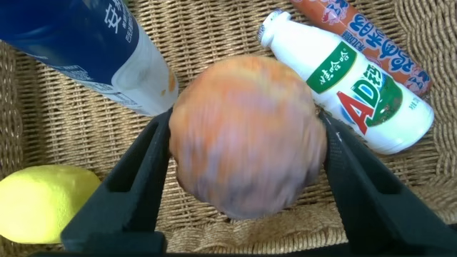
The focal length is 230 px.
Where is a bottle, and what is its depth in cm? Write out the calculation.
Pixel: (358, 93)
Endpoints: (263, 21), (417, 140)
Size in the image = sqrt((417 - 263)^2 + (140 - 21)^2) = 195 px
Real size ≈ 14.8 cm
Distance from the camera = focal length * real size / size in the image = 230 * 14.8 / 195 = 17.5 cm
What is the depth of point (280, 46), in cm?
18.9
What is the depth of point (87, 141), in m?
0.226
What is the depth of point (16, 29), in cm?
8.0
